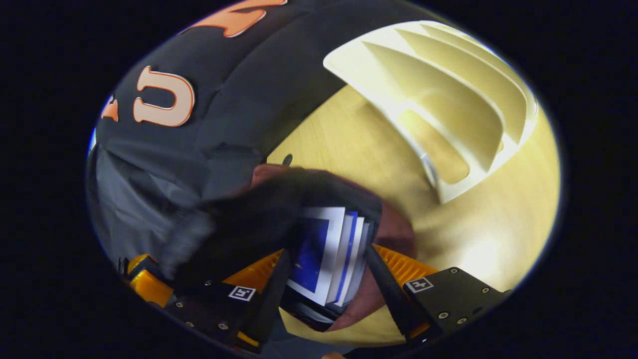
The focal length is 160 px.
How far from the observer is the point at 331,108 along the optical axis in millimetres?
469

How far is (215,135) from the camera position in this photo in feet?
1.37

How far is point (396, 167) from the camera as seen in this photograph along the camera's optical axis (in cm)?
27.4

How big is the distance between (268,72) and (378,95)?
0.30 m

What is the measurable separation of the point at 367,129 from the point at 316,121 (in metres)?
0.22

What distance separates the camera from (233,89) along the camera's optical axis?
33.5 centimetres

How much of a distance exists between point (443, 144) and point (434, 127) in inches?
1.69

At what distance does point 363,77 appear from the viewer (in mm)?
222

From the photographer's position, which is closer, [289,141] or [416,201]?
[416,201]

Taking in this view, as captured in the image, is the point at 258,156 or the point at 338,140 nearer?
the point at 338,140

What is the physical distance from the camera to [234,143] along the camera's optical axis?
476 millimetres

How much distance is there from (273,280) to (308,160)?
1.344 feet

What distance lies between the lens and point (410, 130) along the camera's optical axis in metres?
0.26

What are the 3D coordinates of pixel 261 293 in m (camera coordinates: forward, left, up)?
(0.070, 0.035, -0.075)

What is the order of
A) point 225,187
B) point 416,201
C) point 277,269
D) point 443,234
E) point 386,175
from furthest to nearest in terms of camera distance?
point 225,187 → point 386,175 → point 416,201 → point 443,234 → point 277,269

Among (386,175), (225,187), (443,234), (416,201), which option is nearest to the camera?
(443,234)

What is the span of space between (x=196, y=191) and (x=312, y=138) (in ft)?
1.55

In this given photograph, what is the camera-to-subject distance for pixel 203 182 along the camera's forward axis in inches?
18.29

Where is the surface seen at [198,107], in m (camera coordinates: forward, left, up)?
(0.332, 0.376, 0.265)

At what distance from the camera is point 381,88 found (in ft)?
0.81

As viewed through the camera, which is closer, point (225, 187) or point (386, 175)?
point (386, 175)

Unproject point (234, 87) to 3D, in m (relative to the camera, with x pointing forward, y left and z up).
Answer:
(0.328, 0.244, 0.310)

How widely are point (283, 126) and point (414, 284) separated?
1.991ft
